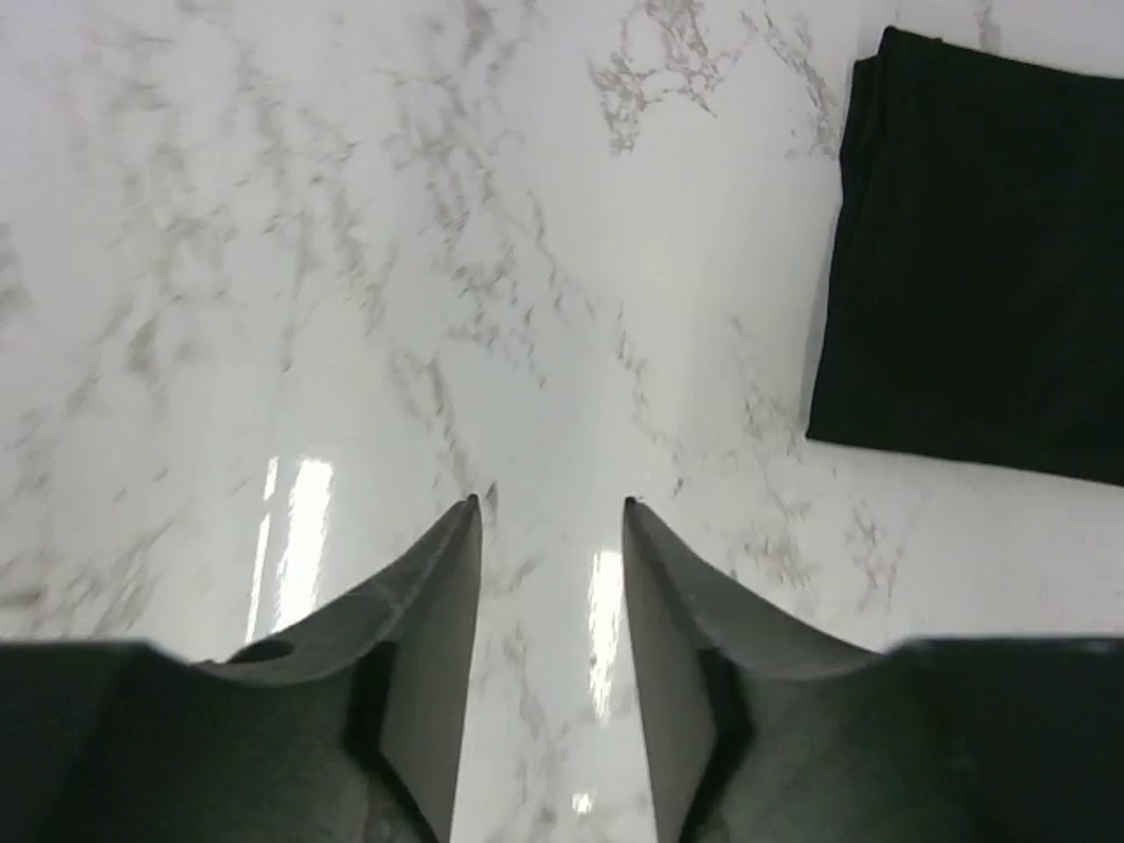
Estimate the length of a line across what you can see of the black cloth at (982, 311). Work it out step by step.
True size ≈ 20.3 cm
Endpoints: (965, 458), (1012, 61)
Size in pixels = sqrt((1012 - 965)^2 + (458 - 61)^2) = 400 px
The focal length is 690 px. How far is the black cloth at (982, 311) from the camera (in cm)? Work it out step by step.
Depth = focal length * true size / size in pixels = 690 * 20.3 / 400 = 35.0 cm
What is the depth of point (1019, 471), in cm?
35.1
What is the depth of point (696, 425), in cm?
34.8
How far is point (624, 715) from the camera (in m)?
0.344
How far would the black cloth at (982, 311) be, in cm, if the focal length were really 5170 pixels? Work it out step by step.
Depth = focal length * true size / size in pixels = 5170 * 20.3 / 400 = 262.4 cm
